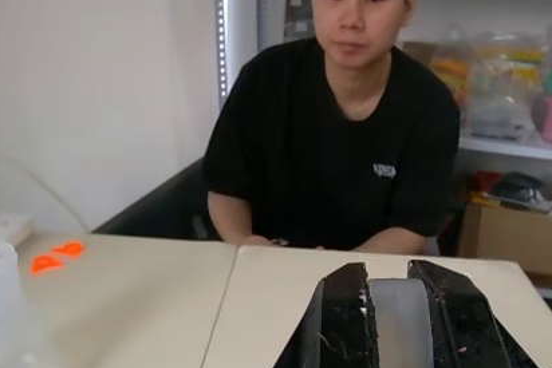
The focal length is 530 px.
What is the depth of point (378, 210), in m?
1.036
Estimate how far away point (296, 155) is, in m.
0.983
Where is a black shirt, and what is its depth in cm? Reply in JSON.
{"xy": [327, 179], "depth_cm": 99.5}
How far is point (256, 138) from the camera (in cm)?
97.2
